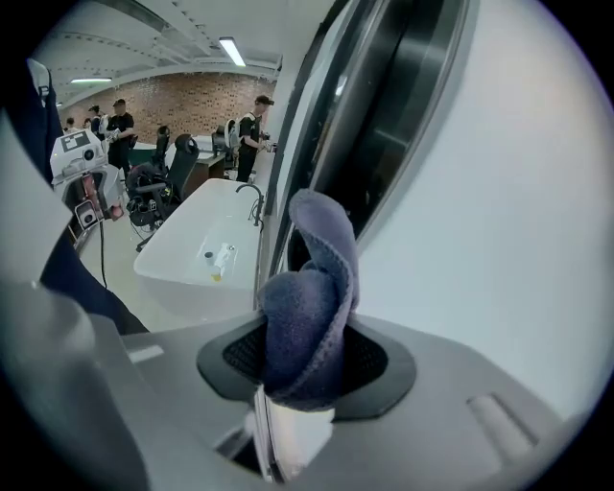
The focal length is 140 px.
### Guess how far the bunched cloth at pixel (313, 316) is from the lens. Give it in cm.
8.0cm

### Would pixel (324, 136) be farther from the viewpoint than pixel (386, 206)?
yes

### depth from camera for pixel (438, 223)
Give it in cm.
7.6cm

### Which has more distance from the camera: pixel (224, 184) or pixel (310, 296)?
pixel (224, 184)

### what is distance of pixel (363, 284) to the camera
Give it in cm.
13.7cm

